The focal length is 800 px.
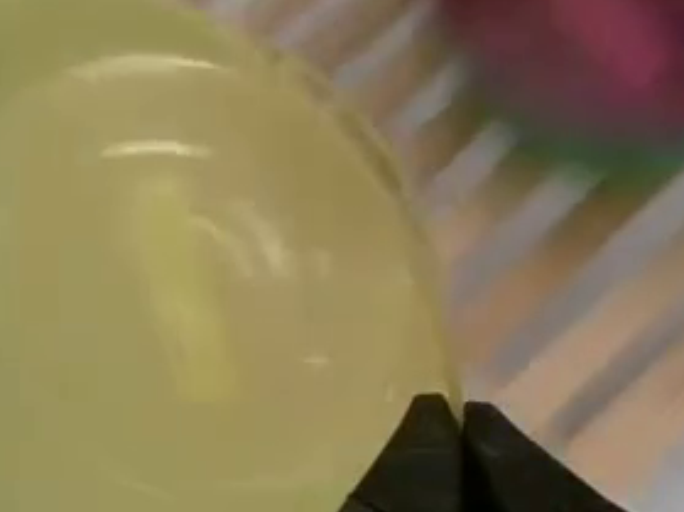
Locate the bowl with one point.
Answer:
(79, 273)

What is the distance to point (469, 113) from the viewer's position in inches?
10.11

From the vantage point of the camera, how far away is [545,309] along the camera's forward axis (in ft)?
0.768

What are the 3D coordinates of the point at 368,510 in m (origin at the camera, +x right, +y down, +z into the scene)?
(0.003, 0.023, 0.071)

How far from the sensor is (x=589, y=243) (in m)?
0.238

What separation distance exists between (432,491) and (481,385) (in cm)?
15.8

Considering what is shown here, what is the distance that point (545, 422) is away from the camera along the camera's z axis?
223mm

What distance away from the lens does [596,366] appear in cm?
22.6

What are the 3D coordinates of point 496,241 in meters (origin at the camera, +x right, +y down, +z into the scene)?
(0.047, -0.004, 0.243)

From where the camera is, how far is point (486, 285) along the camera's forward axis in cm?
23.8

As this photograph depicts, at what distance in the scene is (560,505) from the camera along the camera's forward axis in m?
0.072

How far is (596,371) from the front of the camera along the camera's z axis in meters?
0.226

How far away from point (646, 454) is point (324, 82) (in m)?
0.155
